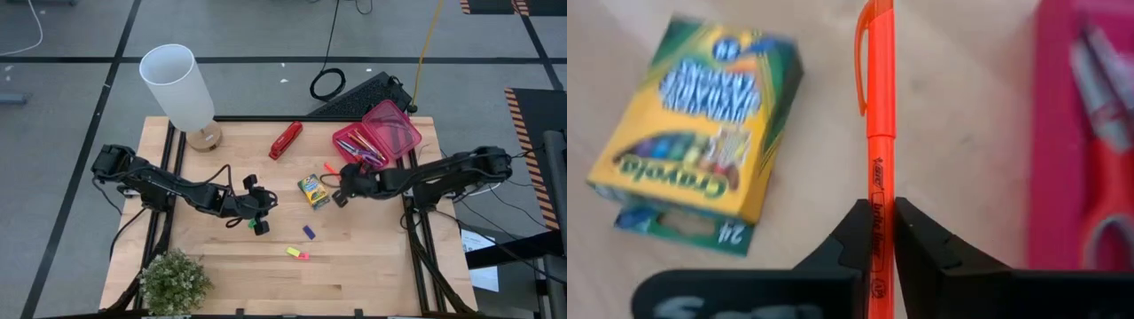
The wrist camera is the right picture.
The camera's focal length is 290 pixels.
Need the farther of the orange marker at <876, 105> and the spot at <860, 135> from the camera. It's the spot at <860, 135>.
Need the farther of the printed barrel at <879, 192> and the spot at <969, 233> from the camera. It's the spot at <969, 233>.
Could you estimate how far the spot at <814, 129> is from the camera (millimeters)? Its depth is about 171 mm.
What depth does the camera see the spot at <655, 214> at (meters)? It's roughly 0.150 m from the lens.
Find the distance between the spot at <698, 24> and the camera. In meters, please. The camera is 0.156 m from the spot at <698, 24>.
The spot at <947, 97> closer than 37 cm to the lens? Yes
